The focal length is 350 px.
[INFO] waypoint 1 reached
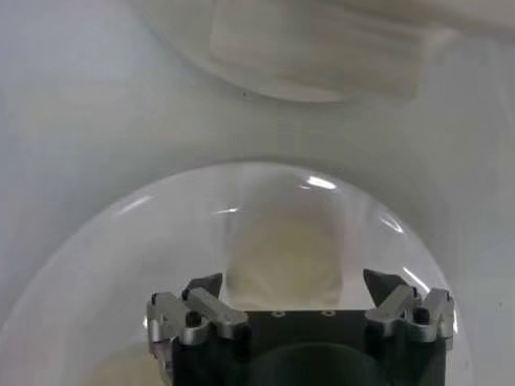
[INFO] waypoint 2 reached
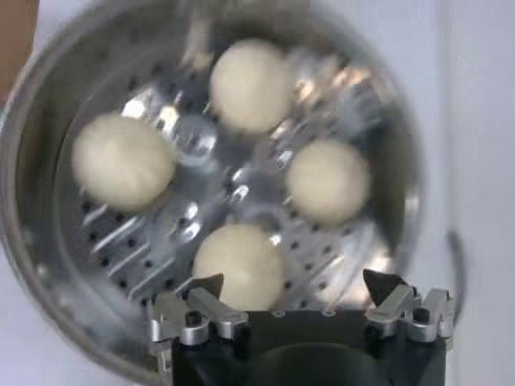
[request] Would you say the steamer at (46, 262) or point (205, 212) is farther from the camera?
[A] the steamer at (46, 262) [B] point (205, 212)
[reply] [B] point (205, 212)
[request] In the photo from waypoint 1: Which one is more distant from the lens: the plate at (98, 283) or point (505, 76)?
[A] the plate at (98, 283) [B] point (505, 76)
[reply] [B] point (505, 76)
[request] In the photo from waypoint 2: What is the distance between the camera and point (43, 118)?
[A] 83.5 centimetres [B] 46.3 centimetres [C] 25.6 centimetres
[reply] [C] 25.6 centimetres
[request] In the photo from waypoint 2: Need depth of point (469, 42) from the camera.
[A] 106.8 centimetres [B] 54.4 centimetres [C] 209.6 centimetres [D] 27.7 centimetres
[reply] [B] 54.4 centimetres
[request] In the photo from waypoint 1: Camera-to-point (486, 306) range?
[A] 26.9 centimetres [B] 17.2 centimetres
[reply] [A] 26.9 centimetres
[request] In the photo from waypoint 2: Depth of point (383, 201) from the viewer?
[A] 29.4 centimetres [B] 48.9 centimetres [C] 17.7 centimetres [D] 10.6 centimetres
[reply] [A] 29.4 centimetres
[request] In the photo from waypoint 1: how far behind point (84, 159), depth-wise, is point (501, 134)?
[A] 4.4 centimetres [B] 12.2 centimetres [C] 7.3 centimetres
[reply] [A] 4.4 centimetres
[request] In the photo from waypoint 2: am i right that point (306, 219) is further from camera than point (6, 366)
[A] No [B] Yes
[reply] [A] No
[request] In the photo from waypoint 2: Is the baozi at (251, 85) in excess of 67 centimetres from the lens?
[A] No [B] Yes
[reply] [A] No
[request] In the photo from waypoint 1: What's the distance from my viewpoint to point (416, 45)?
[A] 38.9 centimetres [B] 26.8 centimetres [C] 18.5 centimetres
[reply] [B] 26.8 centimetres
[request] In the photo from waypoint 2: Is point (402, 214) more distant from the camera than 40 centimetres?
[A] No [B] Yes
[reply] [A] No
